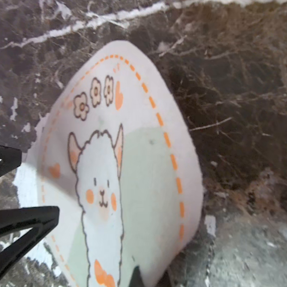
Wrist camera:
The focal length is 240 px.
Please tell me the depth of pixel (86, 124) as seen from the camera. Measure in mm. 171 millimetres
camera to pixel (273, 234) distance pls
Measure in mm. 132 millimetres
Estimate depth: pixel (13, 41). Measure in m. 0.22 metres
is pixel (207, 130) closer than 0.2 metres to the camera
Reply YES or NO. YES
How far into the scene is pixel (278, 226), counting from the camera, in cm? 13 centimetres
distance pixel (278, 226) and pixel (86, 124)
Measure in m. 0.13 metres
